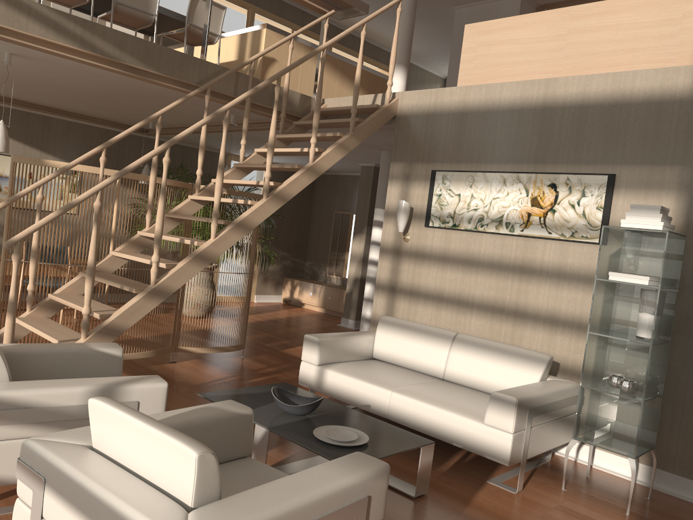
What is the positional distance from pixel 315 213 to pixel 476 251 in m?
6.40

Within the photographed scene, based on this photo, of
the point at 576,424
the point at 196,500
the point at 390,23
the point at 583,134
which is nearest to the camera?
the point at 196,500

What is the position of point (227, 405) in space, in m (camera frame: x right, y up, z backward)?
(-0.51, -0.62, -2.56)

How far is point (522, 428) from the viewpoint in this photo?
3.41m

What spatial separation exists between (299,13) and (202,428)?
932cm

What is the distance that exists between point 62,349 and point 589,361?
301cm

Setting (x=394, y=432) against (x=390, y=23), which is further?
(x=390, y=23)

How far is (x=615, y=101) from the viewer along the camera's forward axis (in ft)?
13.6

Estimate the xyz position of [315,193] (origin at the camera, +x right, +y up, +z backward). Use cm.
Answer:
(-56, 122, -1097)

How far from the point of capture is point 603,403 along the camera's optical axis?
3.82 metres

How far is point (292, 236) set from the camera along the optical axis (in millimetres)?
10769

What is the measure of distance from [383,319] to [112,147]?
5.24 meters

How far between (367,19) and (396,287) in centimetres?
230

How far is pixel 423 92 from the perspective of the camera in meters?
5.26

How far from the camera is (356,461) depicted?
2.11 meters

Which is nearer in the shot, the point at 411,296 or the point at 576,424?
the point at 576,424

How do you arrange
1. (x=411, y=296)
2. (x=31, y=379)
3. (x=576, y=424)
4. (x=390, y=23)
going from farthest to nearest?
(x=390, y=23) → (x=411, y=296) → (x=576, y=424) → (x=31, y=379)

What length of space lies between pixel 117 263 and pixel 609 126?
377 cm

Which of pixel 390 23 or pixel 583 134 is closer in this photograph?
pixel 583 134

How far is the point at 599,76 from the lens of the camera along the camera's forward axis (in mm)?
4221

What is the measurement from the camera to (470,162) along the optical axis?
16.1 feet

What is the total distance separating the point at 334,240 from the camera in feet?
34.7

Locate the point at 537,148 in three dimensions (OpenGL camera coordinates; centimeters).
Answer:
(144, 84, -451)
